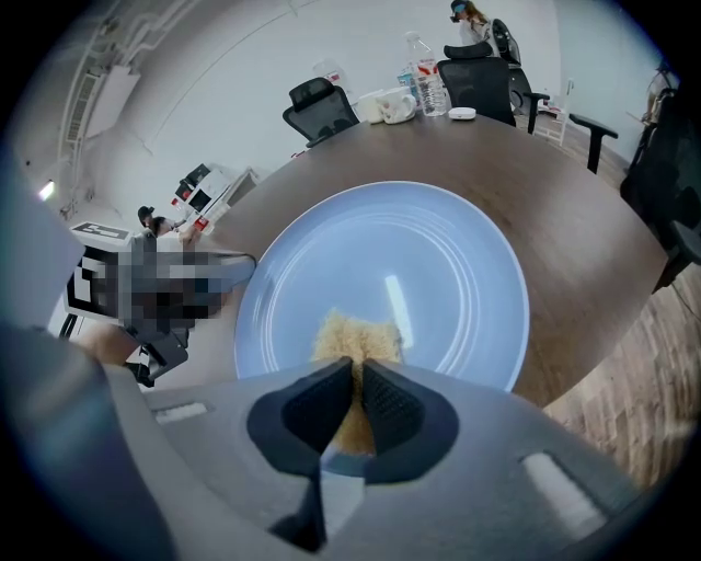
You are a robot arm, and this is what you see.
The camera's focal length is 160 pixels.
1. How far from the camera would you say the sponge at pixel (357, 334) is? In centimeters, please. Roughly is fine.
13
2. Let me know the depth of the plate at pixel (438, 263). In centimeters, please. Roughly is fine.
13
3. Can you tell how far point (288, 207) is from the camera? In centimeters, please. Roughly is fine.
32
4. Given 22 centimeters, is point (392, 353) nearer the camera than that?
yes
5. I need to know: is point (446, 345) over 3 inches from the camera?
yes
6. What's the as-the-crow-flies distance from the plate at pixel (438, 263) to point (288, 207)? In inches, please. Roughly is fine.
12
